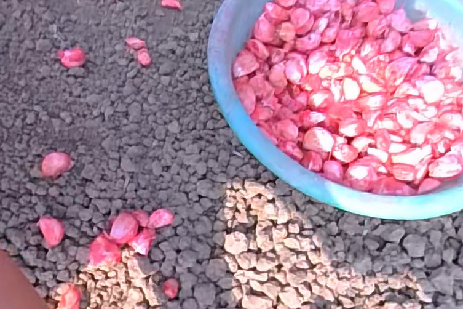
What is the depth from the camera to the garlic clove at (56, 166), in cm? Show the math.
Edge pixels: (41, 164), (72, 164)
Actual span across the view ≈ 3.5 cm
Span in the image = 72 - 41 = 31 px
Focal length ≈ 440 px
Depth = focal length * actual span / span in the image = 440 * 3.5 / 31 = 49.7 cm
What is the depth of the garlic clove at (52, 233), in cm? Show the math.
Edge pixels: (43, 216), (56, 245)
Actual span across the view ≈ 3.3 cm
Span in the image = sqrt((56 - 43)^2 + (245 - 216)^2) = 32 px
Depth = focal length * actual span / span in the image = 440 * 3.3 / 32 = 45.4 cm
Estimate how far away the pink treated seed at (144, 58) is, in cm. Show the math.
Edge pixels: (143, 48), (143, 66)
Actual span across the view ≈ 2.3 cm
Span in the image = 66 - 48 = 18 px
Depth = focal length * actual span / span in the image = 440 * 2.3 / 18 = 56.2 cm
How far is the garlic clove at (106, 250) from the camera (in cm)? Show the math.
Edge pixels: (88, 251), (121, 251)
Actual span across the view ≈ 3.2 cm
Span in the image = 121 - 88 = 33 px
Depth = focal length * actual span / span in the image = 440 * 3.2 / 33 = 42.7 cm
